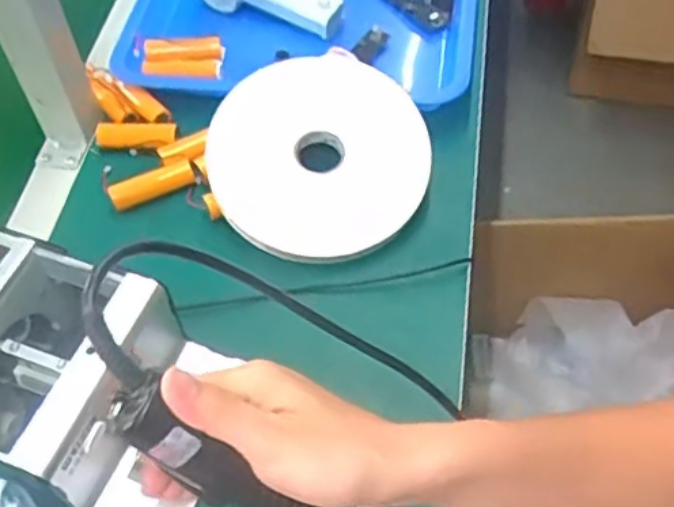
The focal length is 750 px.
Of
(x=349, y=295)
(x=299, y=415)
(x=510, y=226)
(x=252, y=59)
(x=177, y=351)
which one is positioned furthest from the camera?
(x=510, y=226)

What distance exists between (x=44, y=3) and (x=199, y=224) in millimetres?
205

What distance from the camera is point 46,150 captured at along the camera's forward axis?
692mm

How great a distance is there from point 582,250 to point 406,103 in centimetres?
61.3

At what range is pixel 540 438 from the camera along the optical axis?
1.281 feet

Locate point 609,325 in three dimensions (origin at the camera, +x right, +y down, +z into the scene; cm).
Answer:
(44.7, 12.0, 123.1)

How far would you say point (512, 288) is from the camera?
1.239 metres

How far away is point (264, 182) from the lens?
2.009ft

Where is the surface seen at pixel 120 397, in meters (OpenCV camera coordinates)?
(-0.101, 0.067, 0.348)

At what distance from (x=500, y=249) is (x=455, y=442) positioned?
0.827 meters

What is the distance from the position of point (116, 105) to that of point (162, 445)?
43.7 cm

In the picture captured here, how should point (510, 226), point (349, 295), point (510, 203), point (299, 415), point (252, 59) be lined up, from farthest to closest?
point (510, 203) > point (510, 226) > point (252, 59) > point (349, 295) > point (299, 415)

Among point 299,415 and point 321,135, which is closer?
point 299,415

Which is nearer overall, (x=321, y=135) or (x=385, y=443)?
(x=385, y=443)

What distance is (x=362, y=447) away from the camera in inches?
14.04

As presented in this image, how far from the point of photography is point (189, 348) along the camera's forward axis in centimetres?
47.8

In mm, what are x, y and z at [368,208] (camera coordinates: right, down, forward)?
(26, -35, 615)

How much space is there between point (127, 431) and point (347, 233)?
11.71 inches

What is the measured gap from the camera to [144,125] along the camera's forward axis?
0.680 m

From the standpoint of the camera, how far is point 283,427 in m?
0.346

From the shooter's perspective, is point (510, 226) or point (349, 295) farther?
point (510, 226)

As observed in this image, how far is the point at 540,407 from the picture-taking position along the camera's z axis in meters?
1.250

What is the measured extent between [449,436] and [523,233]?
0.798 m
